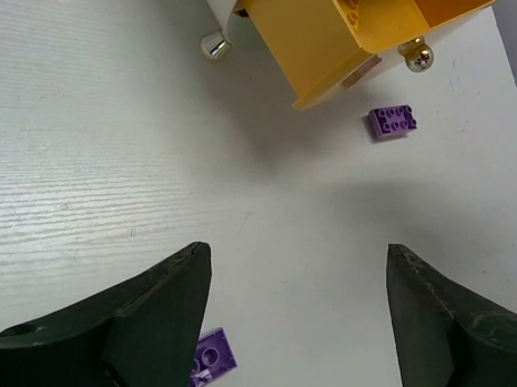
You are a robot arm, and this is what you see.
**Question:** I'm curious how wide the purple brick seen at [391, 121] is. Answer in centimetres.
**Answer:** ~3.5 centimetres

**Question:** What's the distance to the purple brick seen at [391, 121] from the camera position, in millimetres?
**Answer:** ~499 millimetres

